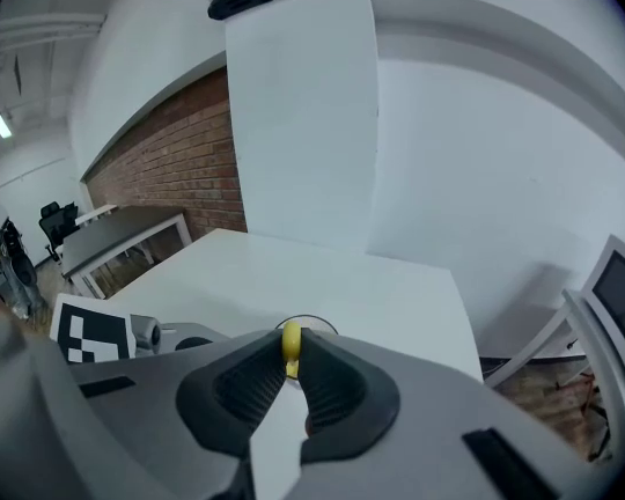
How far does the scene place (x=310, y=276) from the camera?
40.7cm

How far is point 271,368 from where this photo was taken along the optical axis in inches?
3.45

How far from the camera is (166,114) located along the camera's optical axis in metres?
0.618

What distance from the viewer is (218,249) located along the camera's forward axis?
0.503 meters

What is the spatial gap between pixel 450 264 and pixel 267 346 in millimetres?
730

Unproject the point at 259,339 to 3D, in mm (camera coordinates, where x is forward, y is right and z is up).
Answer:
(90, -29, -51)

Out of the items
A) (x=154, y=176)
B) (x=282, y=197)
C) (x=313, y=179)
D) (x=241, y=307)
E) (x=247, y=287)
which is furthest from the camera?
(x=154, y=176)

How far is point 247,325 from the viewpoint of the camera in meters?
0.294

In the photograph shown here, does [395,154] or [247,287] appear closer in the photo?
[247,287]

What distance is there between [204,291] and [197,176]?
2.430 feet

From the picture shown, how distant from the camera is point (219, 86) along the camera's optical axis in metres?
0.495

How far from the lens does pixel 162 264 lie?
1.401ft

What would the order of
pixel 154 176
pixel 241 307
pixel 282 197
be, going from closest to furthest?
1. pixel 241 307
2. pixel 282 197
3. pixel 154 176

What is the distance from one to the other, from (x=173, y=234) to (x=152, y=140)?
673 millimetres

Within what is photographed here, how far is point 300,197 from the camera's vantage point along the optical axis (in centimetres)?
46.0

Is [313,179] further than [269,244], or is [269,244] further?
[269,244]

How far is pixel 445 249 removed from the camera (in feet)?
1.826

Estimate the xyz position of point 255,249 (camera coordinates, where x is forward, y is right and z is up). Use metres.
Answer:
(0.503, -0.170, 0.001)

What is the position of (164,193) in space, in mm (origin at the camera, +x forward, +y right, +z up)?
(943, -1023, 389)

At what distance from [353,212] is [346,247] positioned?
102 mm

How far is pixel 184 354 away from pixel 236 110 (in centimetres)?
56.7

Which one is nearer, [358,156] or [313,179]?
[358,156]

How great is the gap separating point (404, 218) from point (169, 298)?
0.718 metres
